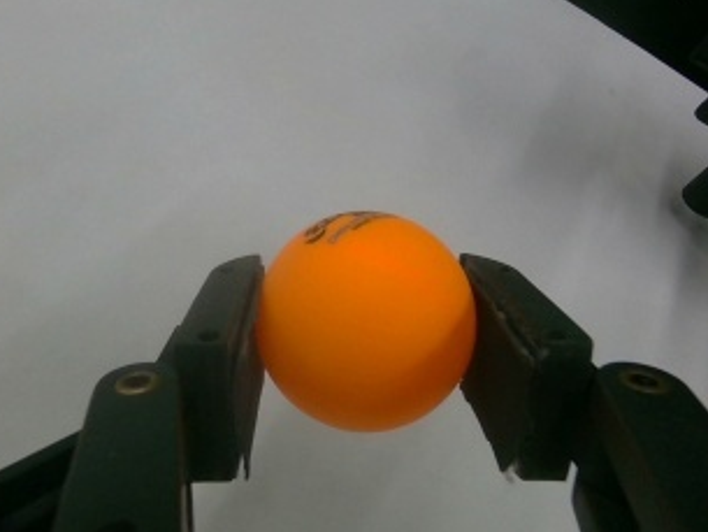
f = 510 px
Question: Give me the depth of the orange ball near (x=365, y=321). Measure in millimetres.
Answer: 71mm or so.

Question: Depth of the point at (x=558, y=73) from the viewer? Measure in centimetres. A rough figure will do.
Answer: Estimated at 35cm.

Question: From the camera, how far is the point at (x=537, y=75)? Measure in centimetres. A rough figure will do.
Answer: It's roughly 34cm from the lens.

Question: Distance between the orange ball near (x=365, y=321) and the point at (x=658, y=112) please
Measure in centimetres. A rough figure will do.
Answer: About 39cm apart.

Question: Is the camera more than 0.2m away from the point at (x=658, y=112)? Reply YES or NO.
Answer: YES

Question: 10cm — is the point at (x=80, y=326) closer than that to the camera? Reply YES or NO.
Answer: NO

